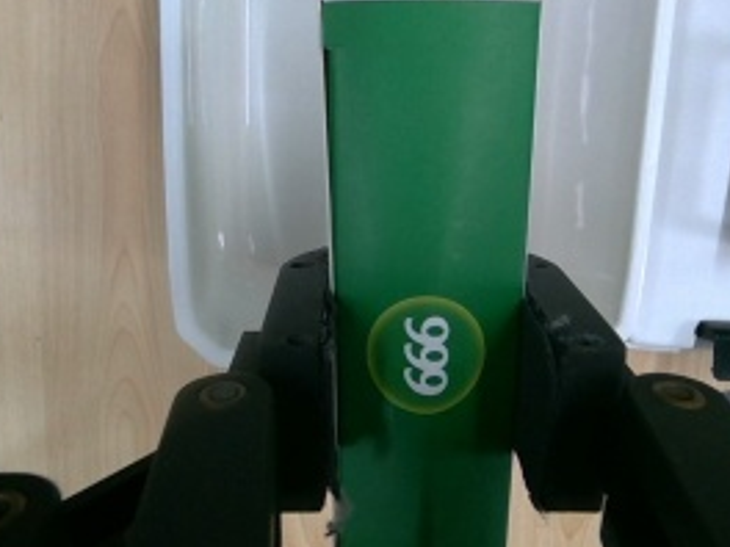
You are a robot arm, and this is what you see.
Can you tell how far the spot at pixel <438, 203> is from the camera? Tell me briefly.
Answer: That's 8.3 centimetres.
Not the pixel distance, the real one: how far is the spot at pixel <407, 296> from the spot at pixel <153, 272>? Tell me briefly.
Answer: Roughly 28.5 centimetres.
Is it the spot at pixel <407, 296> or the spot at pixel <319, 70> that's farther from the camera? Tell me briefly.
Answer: Probably the spot at pixel <319, 70>.
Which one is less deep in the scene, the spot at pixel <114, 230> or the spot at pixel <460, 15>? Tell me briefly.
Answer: The spot at pixel <460, 15>, it seems.
